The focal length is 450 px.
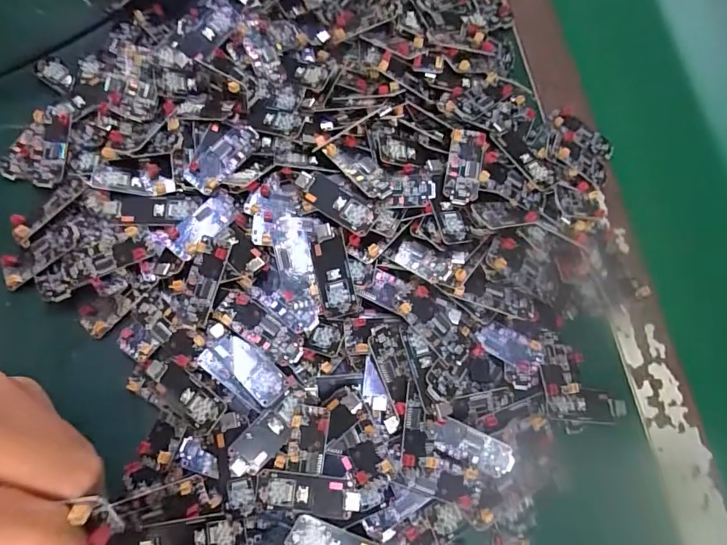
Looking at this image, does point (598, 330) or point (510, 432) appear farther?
point (598, 330)

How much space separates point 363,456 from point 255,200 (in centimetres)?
15.2

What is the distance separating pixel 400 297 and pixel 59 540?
0.559ft

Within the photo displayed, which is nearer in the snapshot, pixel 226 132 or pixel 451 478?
pixel 451 478

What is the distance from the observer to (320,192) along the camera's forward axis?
0.256 m

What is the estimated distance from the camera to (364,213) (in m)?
0.248

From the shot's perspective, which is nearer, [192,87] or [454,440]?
[454,440]

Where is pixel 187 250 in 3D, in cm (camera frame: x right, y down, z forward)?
(-9.6, -1.2, 24.8)

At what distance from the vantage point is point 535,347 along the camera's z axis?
0.266 metres

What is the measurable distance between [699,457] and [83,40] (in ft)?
1.558

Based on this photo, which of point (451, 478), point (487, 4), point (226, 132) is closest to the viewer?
point (451, 478)

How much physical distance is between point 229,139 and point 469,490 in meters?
0.237

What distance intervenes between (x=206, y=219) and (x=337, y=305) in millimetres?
90

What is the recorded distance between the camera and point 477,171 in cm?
26.0

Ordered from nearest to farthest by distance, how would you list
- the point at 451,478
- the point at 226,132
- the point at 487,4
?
1. the point at 451,478
2. the point at 226,132
3. the point at 487,4

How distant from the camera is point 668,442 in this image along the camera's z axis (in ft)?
0.902

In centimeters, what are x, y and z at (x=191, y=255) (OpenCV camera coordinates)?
(-9.5, -0.9, 24.9)

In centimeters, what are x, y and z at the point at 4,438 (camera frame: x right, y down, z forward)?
(-11.9, 5.5, 15.0)

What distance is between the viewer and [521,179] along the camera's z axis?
269mm

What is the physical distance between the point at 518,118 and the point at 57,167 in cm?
28.7

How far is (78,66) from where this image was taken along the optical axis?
0.975ft

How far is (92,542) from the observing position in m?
0.154

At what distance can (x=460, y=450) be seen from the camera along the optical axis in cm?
24.3
